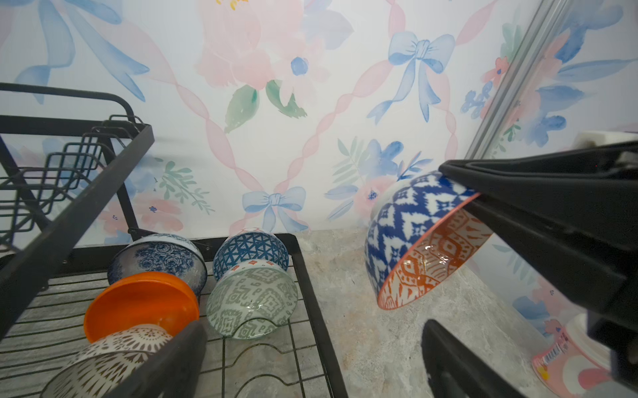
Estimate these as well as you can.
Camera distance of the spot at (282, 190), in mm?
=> 507 millimeters
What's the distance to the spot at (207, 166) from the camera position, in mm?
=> 436 millimeters
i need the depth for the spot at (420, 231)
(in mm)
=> 118 millimeters
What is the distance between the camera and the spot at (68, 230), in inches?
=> 5 inches
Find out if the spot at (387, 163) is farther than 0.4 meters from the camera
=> Yes
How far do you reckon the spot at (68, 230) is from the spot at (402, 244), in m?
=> 0.19 meters
